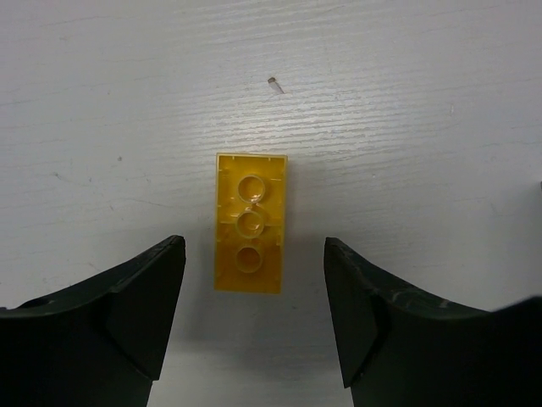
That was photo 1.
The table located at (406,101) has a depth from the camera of 0.160 metres.
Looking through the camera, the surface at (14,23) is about 0.171 metres away.
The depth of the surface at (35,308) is 0.069 metres.
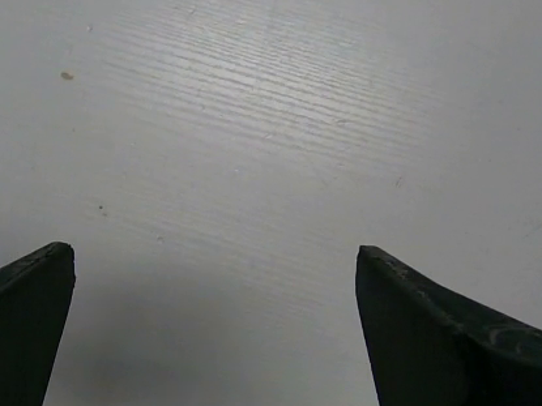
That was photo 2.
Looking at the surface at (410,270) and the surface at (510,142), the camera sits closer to the surface at (410,270).
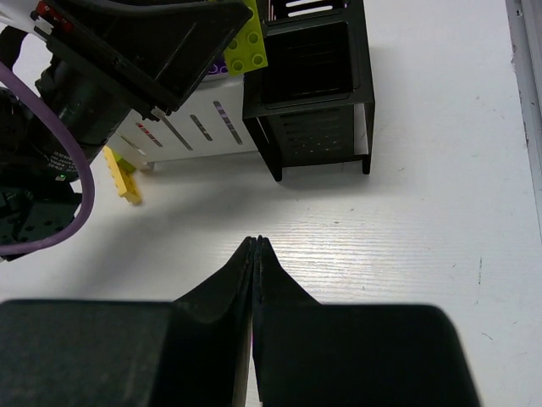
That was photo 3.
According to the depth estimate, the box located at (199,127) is 0.350 metres from the camera.
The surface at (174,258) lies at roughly 0.391 metres from the camera.
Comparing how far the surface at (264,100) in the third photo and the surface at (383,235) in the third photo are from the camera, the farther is the surface at (383,235) in the third photo.
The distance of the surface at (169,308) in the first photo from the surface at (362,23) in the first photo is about 0.155 metres.
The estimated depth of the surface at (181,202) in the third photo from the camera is 0.415 metres.
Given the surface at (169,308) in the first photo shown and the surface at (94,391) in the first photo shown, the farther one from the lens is the surface at (169,308) in the first photo shown.
